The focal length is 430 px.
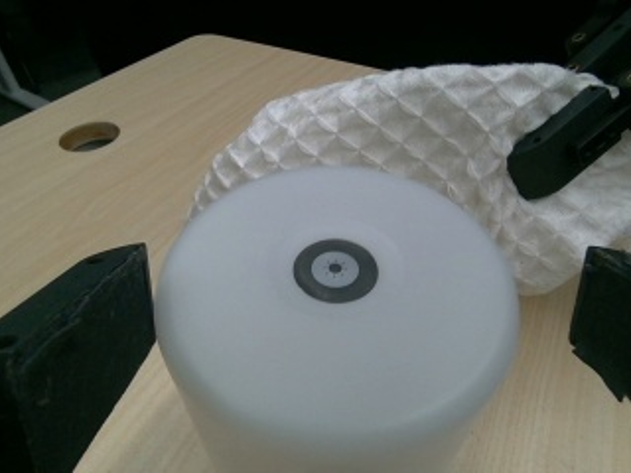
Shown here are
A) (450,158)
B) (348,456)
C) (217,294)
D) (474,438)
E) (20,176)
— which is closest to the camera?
(348,456)

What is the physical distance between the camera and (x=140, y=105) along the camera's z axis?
414 mm

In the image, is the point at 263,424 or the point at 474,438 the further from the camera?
the point at 474,438

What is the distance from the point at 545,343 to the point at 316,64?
14.90 inches

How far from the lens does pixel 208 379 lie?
81 mm

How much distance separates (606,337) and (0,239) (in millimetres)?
331

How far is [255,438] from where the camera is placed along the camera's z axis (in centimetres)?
7.7

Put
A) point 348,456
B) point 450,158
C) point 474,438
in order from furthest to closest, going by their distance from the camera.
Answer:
point 474,438 > point 450,158 > point 348,456

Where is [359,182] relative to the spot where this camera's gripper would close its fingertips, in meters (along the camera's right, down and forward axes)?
(0.001, -0.023, 0.011)

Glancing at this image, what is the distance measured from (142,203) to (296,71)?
0.246 meters

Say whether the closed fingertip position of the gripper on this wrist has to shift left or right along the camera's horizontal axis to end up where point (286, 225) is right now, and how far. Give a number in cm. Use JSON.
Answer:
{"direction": "left", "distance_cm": 1.9}

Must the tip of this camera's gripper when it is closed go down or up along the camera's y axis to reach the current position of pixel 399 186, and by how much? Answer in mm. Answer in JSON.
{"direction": "up", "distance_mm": 22}

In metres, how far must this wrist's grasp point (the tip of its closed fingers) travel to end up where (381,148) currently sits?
0.067

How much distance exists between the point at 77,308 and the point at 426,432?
0.204ft

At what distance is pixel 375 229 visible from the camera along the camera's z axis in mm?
110

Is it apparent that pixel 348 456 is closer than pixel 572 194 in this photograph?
Yes

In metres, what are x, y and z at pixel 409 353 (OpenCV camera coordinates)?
(0.018, 0.023, 0.084)

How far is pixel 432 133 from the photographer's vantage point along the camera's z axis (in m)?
0.159

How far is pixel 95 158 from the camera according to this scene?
34.8cm

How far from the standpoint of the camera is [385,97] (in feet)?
0.513

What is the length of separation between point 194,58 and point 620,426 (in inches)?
19.89

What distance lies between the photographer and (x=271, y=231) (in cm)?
10.9

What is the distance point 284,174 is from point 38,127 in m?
0.363

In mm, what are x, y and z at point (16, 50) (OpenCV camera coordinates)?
(-1209, -755, 1743)

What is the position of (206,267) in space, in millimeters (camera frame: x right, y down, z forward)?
(-25, 7, 100)

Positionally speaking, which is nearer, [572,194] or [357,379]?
[357,379]

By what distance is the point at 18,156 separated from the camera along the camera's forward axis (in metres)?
0.351
